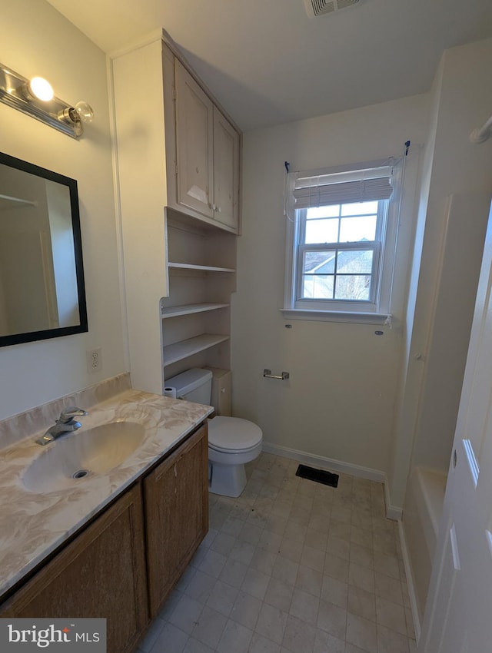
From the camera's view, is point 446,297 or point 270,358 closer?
point 446,297

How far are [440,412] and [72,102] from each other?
2.40 metres

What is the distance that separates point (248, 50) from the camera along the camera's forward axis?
1315mm

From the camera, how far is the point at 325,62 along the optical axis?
138 centimetres

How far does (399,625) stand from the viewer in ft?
3.85

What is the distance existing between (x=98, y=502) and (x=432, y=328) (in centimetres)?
164

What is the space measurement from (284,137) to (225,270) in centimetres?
103

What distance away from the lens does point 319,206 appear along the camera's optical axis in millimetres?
1921

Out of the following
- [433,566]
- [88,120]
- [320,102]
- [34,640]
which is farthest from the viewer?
[320,102]

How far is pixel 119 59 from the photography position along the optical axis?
133cm

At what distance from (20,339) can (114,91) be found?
1291 millimetres

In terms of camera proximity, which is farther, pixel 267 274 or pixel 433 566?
pixel 267 274

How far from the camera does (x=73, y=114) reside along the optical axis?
1147 millimetres

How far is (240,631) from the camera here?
1.15 m

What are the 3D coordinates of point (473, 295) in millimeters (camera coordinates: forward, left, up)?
(1374, -1156, 158)

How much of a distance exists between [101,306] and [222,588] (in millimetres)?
1517

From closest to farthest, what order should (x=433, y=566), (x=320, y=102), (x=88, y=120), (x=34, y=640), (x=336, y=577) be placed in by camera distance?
(x=34, y=640), (x=433, y=566), (x=88, y=120), (x=336, y=577), (x=320, y=102)

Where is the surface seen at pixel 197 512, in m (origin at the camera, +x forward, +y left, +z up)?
(1.35, 0.24, -0.93)

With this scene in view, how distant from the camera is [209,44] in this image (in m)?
1.28

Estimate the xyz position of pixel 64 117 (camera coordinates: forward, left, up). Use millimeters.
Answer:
(1144, 764, 884)

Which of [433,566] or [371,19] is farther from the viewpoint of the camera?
[371,19]

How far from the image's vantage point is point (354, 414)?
202cm

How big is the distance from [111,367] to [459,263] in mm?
1905
